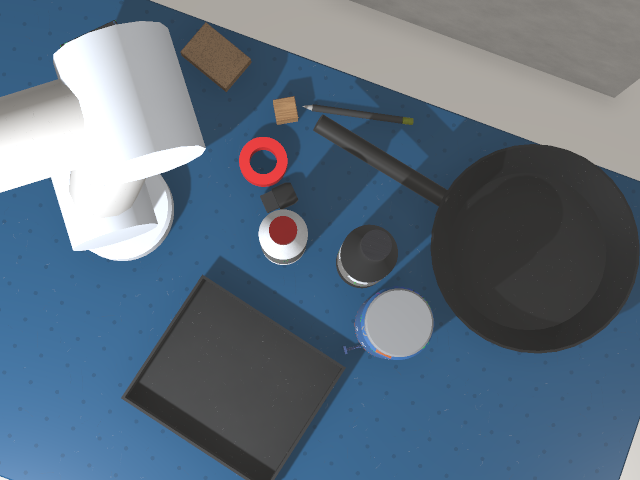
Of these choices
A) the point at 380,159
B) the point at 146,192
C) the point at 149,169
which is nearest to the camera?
the point at 149,169

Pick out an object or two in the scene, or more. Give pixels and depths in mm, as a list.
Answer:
- tray (233, 382): 1324 mm
- plug (279, 197): 1331 mm

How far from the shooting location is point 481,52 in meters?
2.22

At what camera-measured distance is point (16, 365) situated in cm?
132.2

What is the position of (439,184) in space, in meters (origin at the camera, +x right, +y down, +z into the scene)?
(0.141, -0.066, 1.356)

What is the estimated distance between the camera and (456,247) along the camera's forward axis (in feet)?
4.41

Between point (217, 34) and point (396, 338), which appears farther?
point (217, 34)

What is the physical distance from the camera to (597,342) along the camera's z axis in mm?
1343

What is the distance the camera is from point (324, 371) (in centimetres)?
132.8

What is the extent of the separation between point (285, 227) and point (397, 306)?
0.14m

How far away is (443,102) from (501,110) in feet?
0.37

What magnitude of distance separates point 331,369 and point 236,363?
4.34 inches

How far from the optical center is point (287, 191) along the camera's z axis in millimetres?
1331

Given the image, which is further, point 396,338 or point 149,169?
point 396,338

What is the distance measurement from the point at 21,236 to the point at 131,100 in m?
0.56

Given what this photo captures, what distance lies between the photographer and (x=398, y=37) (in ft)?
7.28

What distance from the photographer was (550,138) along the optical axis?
2207 millimetres

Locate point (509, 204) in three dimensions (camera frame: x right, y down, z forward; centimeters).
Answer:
(22.4, -4.2, 135.2)
